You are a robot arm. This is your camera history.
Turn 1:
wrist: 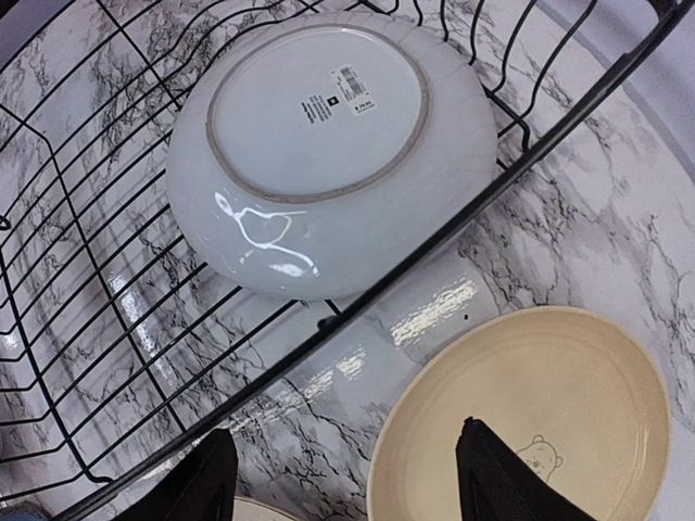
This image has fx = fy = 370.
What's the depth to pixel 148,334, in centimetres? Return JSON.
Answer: {"result_cm": 23.4}
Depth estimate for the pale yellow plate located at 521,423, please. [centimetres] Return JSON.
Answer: {"result_cm": 19.2}
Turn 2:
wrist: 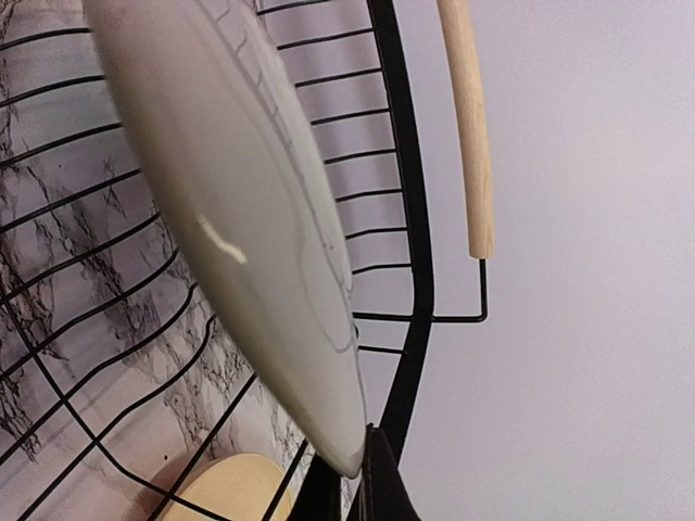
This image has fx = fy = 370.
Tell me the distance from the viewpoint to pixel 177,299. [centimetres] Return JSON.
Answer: {"result_cm": 23.8}
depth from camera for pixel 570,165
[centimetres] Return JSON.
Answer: {"result_cm": 32.0}
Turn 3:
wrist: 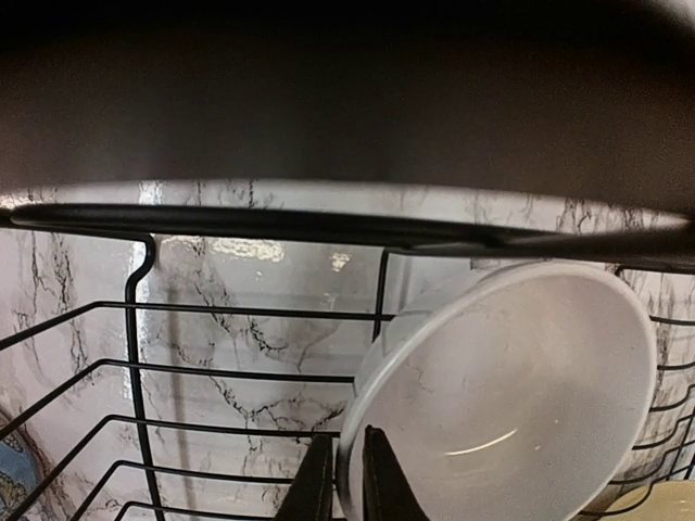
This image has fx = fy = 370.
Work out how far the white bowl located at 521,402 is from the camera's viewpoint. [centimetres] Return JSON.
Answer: {"result_cm": 13.2}
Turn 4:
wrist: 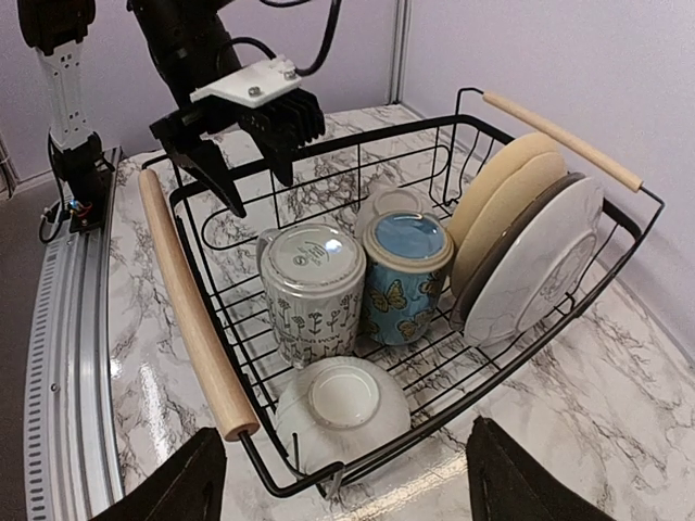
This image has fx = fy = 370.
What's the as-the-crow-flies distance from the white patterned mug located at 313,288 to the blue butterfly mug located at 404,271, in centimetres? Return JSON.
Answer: {"result_cm": 7.8}
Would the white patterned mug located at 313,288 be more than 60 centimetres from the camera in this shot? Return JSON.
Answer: {"result": false}
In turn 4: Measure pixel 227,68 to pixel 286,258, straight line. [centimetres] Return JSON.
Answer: {"result_cm": 15.4}
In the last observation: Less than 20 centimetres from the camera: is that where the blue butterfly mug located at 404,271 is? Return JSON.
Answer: {"result": false}
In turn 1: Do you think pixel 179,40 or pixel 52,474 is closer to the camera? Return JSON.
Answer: {"result": "pixel 52,474"}
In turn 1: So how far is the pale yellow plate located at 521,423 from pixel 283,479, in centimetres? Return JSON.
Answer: {"result_cm": 15.0}
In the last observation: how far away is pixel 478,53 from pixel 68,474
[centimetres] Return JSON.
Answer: {"result_cm": 93.8}
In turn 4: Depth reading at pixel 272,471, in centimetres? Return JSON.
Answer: {"result_cm": 30.1}
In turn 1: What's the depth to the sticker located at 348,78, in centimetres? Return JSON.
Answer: {"result_cm": 20.0}
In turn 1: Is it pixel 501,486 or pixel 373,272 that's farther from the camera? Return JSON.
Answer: {"result": "pixel 373,272"}
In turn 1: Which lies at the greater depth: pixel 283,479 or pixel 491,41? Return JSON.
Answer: {"result": "pixel 491,41"}
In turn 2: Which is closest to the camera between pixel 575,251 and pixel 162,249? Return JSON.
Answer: {"result": "pixel 162,249"}
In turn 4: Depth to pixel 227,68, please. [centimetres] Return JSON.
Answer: {"result_cm": 23.1}
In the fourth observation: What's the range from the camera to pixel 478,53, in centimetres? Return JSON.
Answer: {"result_cm": 65.6}
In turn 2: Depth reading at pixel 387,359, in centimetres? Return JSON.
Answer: {"result_cm": 45.2}
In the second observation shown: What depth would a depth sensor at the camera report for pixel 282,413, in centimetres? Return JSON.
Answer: {"result_cm": 35.8}
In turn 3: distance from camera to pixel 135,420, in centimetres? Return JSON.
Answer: {"result_cm": 14.7}
